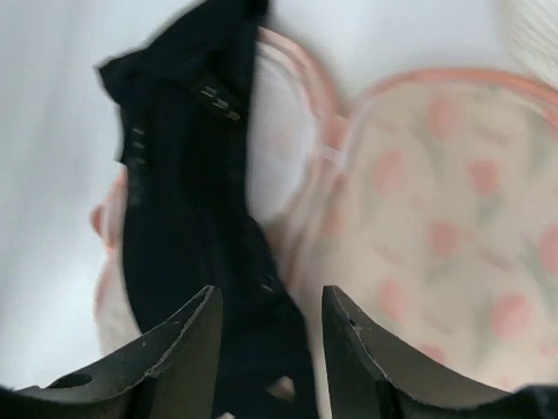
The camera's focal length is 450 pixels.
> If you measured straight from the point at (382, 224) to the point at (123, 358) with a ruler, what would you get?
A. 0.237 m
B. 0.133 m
A
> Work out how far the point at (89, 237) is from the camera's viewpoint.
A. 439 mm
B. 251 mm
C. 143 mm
A
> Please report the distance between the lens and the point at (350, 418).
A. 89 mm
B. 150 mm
A
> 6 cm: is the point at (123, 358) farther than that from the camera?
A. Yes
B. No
A
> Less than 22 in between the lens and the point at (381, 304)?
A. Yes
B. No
A
